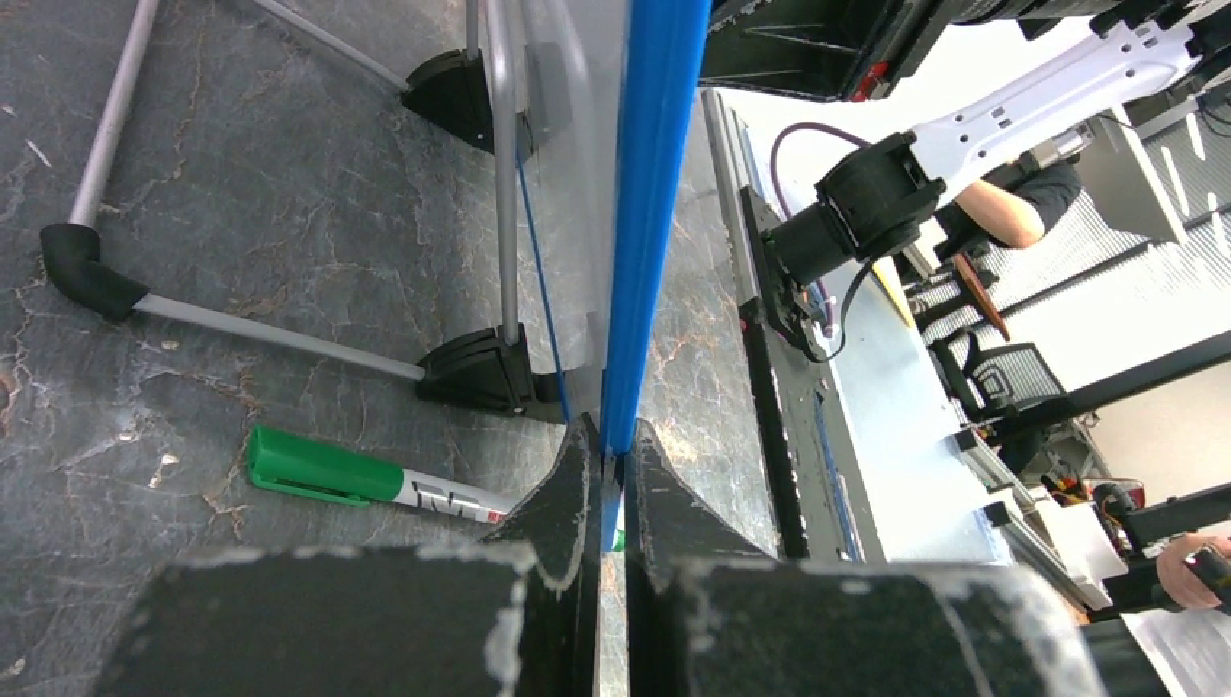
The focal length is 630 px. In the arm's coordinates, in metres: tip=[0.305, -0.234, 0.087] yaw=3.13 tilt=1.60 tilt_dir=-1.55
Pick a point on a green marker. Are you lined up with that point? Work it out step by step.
Green marker: pixel (301, 468)
Where the gripper would land if lowered straight down: (434, 540)
Gap right in the image ≈ -0.046 m
Gap up in the image ≈ 0.000 m
Image right, in the arm's axes = (cos(yaw), sin(yaw)) = (cos(3.13), sin(3.13)) = (-1.000, 0.012)
Image up, in the arm's axes = (-sin(yaw), cos(yaw)) = (-0.012, -1.000)
Move = gap right × image right + gap up × image up = -0.046 × (-1.000, 0.012) + 0.000 × (-0.012, -1.000) = (0.046, -0.001) m
Goal = tip + move = (0.305, -0.234) + (0.046, -0.001) = (0.351, -0.235) m
Length of the move = √(0.046² + (-0.001)²) = 0.046 m
Lined up (within 0.02 m)? 0.046 ≥ 0.02, so no
